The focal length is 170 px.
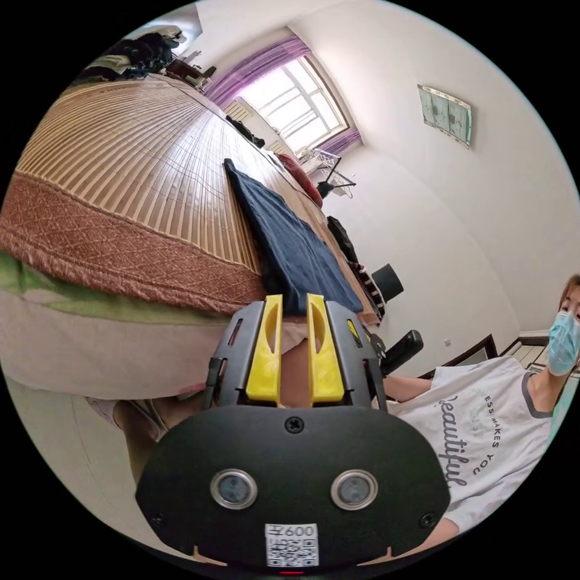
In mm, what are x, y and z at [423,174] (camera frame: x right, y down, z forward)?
(3100, -2816, 2691)

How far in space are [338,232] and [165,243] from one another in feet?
5.137

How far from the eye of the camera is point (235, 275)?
0.835 ft

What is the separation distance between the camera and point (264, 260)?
32.9 centimetres

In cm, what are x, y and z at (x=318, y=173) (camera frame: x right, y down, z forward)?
(65.9, -306.9, 368.8)

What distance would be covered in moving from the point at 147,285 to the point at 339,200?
478.8 cm

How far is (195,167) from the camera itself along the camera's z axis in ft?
0.942

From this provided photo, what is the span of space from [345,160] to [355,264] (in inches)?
180.04

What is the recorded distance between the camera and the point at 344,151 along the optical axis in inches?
158.41

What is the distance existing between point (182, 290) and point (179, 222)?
0.110m

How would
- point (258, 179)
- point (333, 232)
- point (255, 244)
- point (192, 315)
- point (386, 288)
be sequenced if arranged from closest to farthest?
point (192, 315) < point (255, 244) < point (258, 179) < point (333, 232) < point (386, 288)

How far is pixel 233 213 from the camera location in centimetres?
34.6

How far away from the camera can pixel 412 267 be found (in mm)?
2931

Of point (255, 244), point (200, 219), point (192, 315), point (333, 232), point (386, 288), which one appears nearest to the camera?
point (192, 315)

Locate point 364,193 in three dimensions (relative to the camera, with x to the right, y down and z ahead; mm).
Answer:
(1819, -2551, 3633)

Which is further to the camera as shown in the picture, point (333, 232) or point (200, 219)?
point (333, 232)

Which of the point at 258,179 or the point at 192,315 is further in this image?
the point at 258,179

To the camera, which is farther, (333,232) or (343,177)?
(343,177)

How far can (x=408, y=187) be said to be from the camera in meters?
2.994

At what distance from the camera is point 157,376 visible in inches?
5.64

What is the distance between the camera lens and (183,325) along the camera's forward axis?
6.39 inches

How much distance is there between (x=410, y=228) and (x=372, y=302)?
2833mm

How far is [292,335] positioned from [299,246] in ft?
1.155
